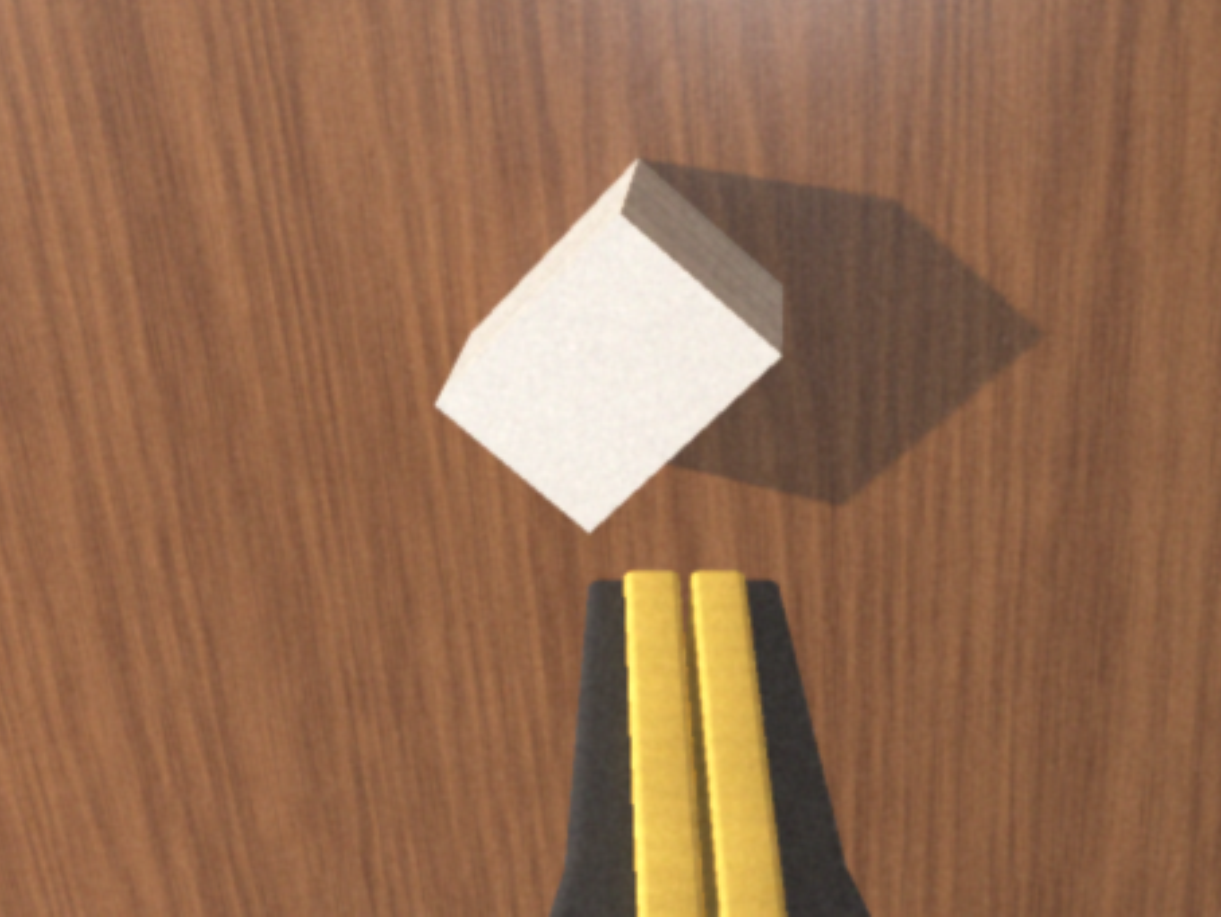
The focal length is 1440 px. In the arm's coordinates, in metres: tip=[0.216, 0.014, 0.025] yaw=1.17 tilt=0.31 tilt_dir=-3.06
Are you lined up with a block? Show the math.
Block: pixel (617, 348)
Spot straight below the gripper: (710, 383)
Gap right in the image ≈ -0.011 m
Gap up in the image ≈ 0.004 m
Image right, in the arm's axes = (cos(yaw), sin(yaw)) = (cos(1.17), sin(1.17)) = (0.390, 0.921)
Image up, in the arm's axes = (-sin(yaw), cos(yaw)) = (-0.921, 0.390)
Move = gap right * image right + gap up * image up = -0.011 * (0.390, 0.921) + 0.004 * (-0.921, 0.390) = (-0.008, -0.009) m
New position = tip + move = (0.216, 0.014) + (-0.008, -0.009) = (0.208, 0.005) m
Distance to move = sqrt((-0.008)^2 + (-0.009)^2) = 0.012 m
Lined up (within 0.02 m)? 0.012 < 0.02, so yes
